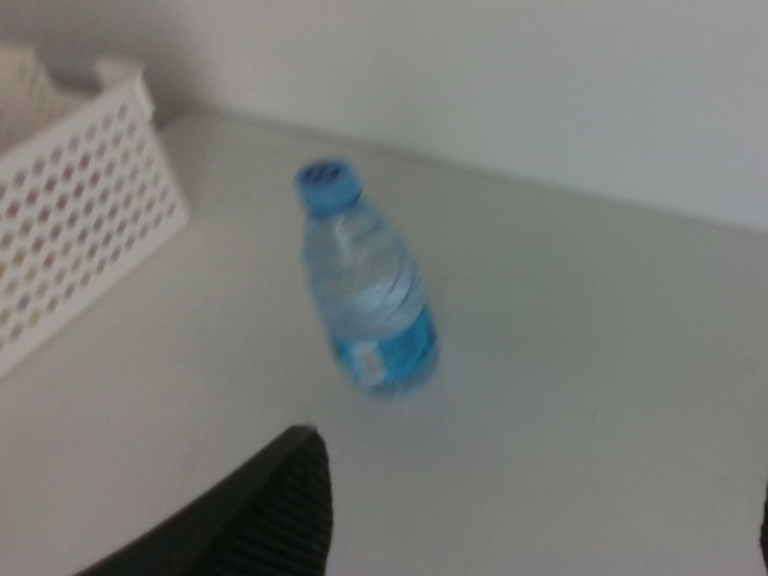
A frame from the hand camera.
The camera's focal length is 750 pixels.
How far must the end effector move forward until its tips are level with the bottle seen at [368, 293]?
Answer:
Around 29.4 centimeters to go.
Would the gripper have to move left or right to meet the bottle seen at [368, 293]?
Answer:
That's left.
